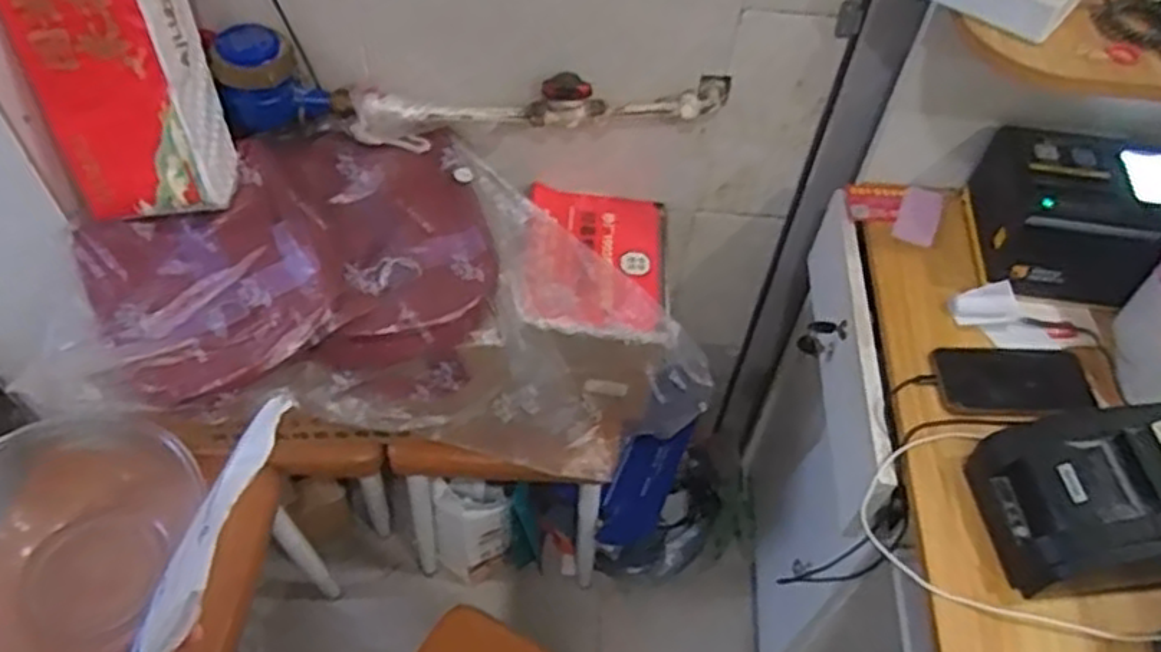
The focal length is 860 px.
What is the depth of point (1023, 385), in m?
0.81
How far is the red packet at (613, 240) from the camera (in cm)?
103.9
